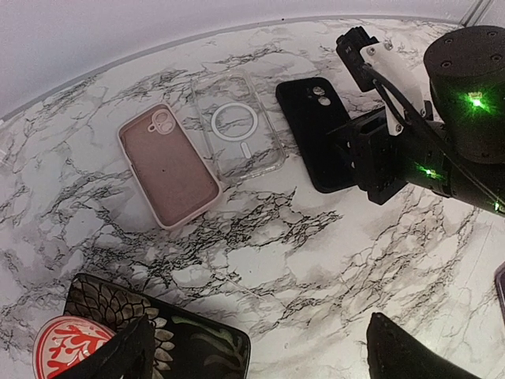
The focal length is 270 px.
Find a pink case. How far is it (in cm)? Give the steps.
Location: (167, 165)
Endpoints: (138, 184), (195, 148)
Apparent span = √((195 - 138)² + (184 - 148)²) = 67 px
Actual span ≈ 7.6 cm
Depth = focal length · actual span / apparent span = 270 · 7.6 / 67 = 30.6 cm
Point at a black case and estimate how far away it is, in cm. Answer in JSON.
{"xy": [316, 133], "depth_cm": 29.8}
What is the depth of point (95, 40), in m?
0.315
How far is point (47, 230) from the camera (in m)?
0.259
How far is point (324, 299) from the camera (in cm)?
24.4
